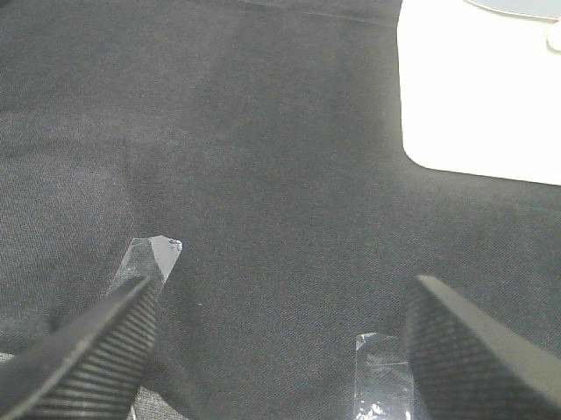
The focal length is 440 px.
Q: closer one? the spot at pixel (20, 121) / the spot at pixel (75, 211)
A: the spot at pixel (75, 211)
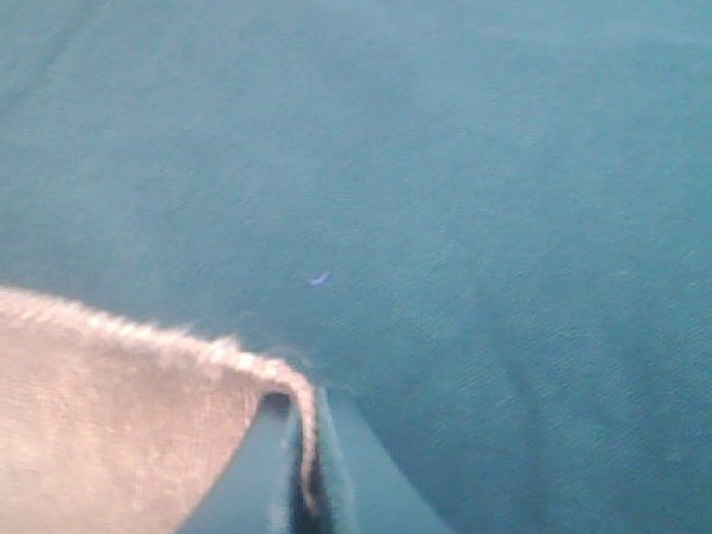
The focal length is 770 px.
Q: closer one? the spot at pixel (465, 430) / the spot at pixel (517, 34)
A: the spot at pixel (465, 430)
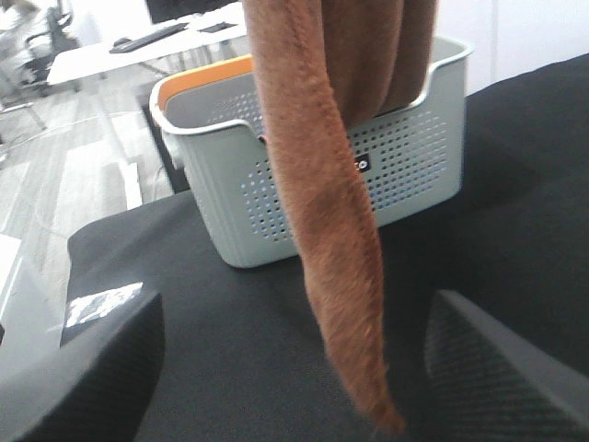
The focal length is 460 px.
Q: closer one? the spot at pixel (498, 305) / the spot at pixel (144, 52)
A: the spot at pixel (498, 305)
